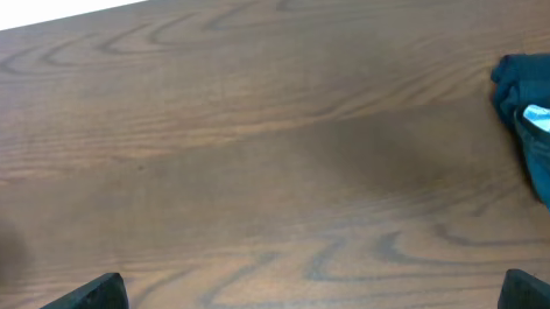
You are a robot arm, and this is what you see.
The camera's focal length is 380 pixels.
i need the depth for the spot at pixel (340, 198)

That's 504 millimetres.

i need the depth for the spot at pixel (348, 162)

That's 525 millimetres.

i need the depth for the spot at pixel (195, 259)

That's 505 millimetres.

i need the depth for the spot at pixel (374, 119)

That's 549 millimetres.

